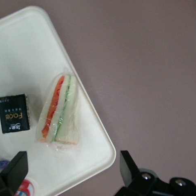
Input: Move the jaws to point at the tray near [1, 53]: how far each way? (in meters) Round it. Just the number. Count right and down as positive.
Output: (-0.17, -0.12)
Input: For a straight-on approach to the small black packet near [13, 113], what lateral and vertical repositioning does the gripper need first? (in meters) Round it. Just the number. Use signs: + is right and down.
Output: (-0.13, +0.00)
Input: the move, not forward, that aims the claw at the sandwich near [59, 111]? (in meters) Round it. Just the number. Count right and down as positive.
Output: (-0.04, +0.00)
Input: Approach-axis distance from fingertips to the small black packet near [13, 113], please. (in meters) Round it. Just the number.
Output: 0.15
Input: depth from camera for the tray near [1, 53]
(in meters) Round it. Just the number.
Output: 0.33
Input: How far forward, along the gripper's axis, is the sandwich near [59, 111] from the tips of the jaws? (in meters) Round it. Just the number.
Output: 0.17
